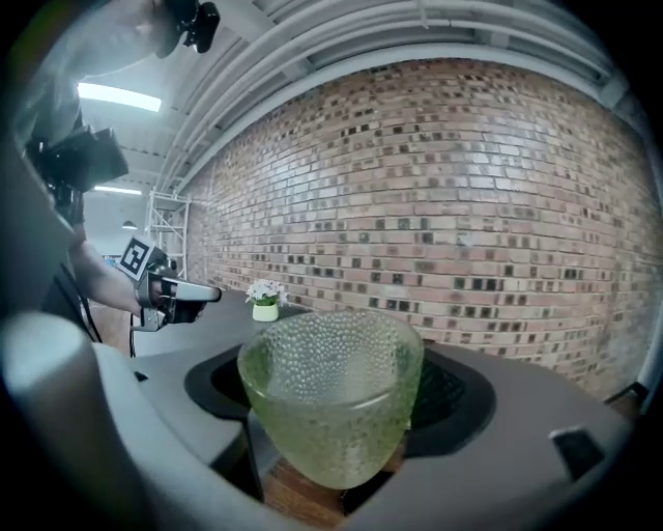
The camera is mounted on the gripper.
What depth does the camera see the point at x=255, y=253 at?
Maybe 1064 mm.
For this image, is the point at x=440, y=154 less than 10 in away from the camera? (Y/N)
N
